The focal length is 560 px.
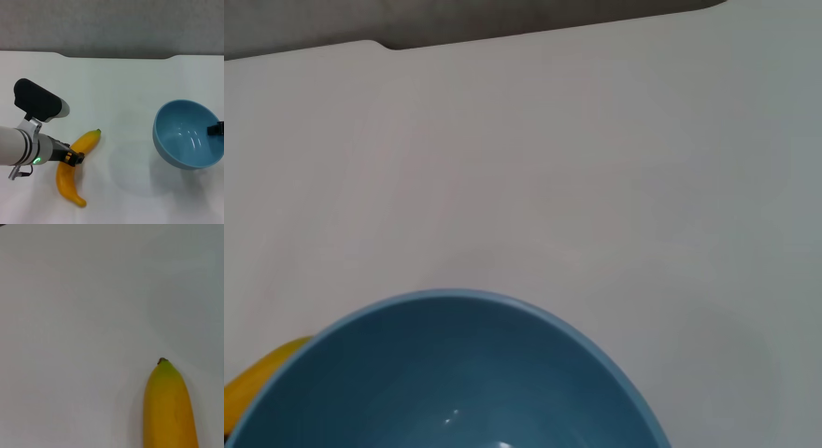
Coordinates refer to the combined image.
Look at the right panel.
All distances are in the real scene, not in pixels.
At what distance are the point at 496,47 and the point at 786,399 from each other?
0.37 m

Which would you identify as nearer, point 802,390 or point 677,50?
point 802,390

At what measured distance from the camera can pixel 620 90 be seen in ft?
1.42

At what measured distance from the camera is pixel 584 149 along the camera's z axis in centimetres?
40.9

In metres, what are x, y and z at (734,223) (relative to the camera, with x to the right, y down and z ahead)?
(0.124, -0.001, 0.345)

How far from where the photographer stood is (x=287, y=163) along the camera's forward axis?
19.71 inches

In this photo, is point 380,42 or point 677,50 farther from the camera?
point 380,42

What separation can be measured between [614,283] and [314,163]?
0.29m

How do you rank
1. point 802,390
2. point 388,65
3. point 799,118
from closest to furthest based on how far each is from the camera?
point 802,390, point 799,118, point 388,65

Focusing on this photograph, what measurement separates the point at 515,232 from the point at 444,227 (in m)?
0.06

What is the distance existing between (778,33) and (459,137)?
9.91 inches

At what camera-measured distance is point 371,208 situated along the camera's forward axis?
43.9cm

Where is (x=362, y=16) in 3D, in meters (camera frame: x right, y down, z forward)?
(-0.164, -0.206, 0.563)

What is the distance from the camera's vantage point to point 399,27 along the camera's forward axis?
0.57 metres

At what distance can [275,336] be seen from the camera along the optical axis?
0.39 m

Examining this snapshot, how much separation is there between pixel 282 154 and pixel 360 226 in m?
0.14

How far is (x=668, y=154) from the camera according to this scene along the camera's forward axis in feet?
1.27

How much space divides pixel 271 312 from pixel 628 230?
0.26m

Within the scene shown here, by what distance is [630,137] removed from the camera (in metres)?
0.40

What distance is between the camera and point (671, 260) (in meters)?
0.34

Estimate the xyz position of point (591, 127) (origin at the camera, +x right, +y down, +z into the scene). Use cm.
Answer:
(4.6, -7.3, 42.0)

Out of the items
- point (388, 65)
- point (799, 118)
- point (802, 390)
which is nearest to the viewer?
point (802, 390)

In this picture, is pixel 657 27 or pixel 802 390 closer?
pixel 802 390
